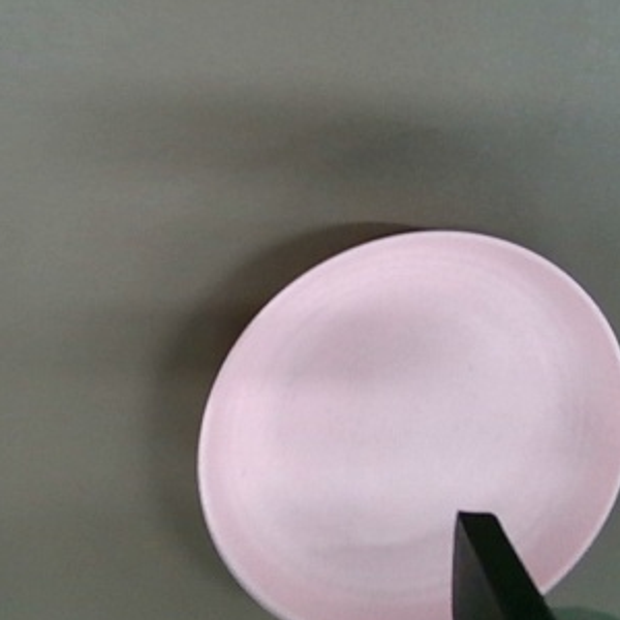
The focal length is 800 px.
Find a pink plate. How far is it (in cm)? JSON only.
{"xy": [432, 377], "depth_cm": 37.3}
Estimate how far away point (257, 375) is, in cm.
35.4
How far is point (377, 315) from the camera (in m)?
0.359
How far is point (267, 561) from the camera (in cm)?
37.3
